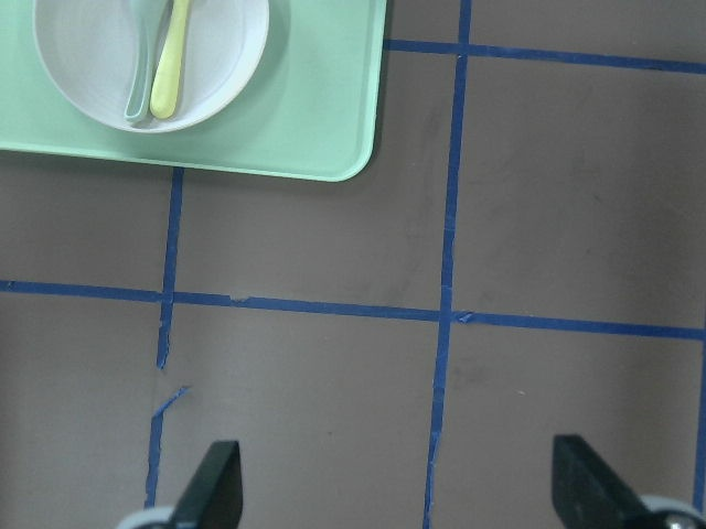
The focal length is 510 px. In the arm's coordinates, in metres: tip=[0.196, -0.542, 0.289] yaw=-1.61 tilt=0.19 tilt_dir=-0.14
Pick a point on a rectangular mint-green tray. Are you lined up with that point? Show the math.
Rectangular mint-green tray: pixel (300, 121)
Going straight down, the gripper lands at: (366, 359)
Offset right in the picture ≈ -0.054 m
Offset up in the picture ≈ 0.210 m
Picture right, in the arm's axes = (cos(yaw), sin(yaw)) = (cos(-1.61), sin(-1.61)) = (-0.039, -0.999)
Picture up, in the arm's axes = (-sin(yaw), cos(yaw)) = (0.999, -0.039)
Move = offset right × picture right + offset up × picture up = -0.054 × (-0.039, -0.999) + 0.210 × (0.999, -0.039) = (0.212, 0.046) m
Goal = tip + move = (0.196, -0.542) + (0.212, 0.046) = (0.408, -0.496) m
Distance to move = √(0.212² + 0.046²) = 0.217 m
Lined up (within 0.02 m)? 0.217 ≥ 0.02, so no
